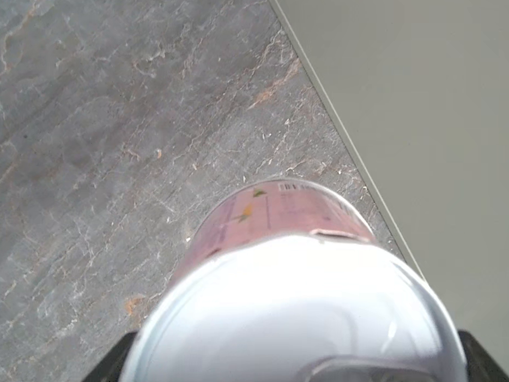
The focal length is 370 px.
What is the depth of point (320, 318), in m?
0.076
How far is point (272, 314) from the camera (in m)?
0.075
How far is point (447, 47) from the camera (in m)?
0.212
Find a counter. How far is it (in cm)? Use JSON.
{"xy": [50, 126], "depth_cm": 38.0}
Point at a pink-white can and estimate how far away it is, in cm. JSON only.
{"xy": [292, 358], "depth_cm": 7.6}
